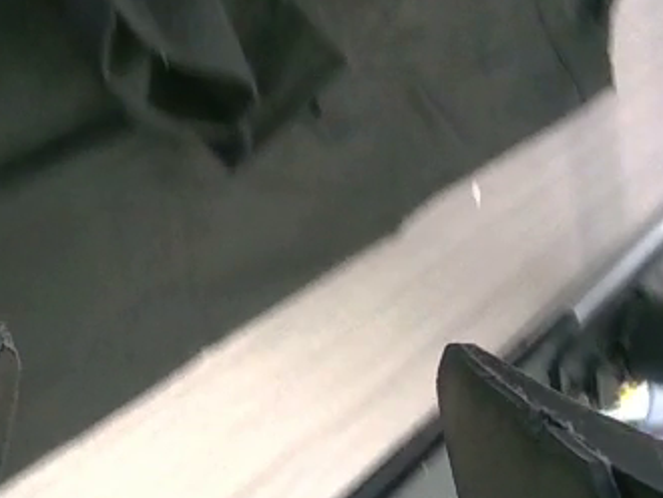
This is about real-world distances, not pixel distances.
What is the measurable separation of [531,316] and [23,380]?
0.323 meters

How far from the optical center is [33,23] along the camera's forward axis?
21.1cm

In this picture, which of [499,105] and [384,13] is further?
[499,105]

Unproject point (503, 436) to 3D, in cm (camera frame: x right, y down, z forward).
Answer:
(2.5, 2.8, 12.0)

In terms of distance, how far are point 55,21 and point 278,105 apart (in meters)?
0.083

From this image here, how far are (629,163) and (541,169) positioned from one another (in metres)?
0.125

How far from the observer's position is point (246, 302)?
0.944ft

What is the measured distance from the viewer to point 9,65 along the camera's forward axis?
20.7cm

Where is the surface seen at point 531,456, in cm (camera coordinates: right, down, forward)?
(2.7, 2.8, 10.9)

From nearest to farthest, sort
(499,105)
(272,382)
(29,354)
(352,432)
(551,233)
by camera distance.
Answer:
(29,354) → (272,382) → (352,432) → (499,105) → (551,233)

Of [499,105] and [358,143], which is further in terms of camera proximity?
[499,105]

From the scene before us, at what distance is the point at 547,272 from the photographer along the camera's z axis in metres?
0.480

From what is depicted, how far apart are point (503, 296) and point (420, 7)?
174mm

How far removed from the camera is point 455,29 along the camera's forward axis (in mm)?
363

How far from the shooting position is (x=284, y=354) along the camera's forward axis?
314 millimetres

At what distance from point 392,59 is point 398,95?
0.051ft

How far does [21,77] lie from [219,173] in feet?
0.253

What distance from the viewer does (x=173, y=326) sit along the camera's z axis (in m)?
0.263

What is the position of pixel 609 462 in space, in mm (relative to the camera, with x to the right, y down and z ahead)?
(31, 24, 92)

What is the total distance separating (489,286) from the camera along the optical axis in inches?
16.93

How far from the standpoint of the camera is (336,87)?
1.003 ft

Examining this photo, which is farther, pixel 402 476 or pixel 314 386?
pixel 402 476

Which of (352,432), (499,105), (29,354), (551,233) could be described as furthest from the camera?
(551,233)
